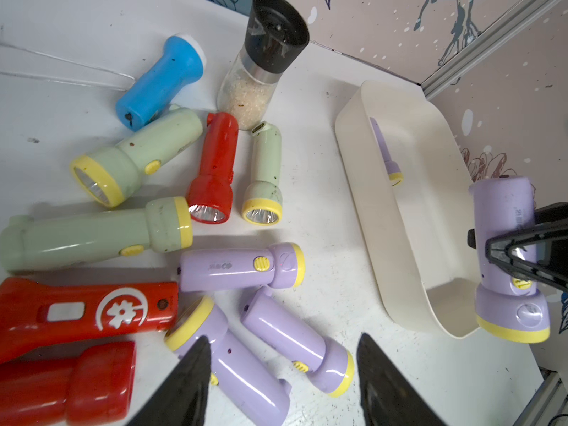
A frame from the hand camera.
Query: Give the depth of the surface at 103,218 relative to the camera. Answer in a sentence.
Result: The depth is 185 millimetres.
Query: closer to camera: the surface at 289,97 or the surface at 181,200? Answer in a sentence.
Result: The surface at 181,200 is nearer.
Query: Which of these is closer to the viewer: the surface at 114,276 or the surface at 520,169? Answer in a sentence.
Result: The surface at 114,276 sits closer.
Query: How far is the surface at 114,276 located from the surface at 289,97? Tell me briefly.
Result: approx 332 millimetres
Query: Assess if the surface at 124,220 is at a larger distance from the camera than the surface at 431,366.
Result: no
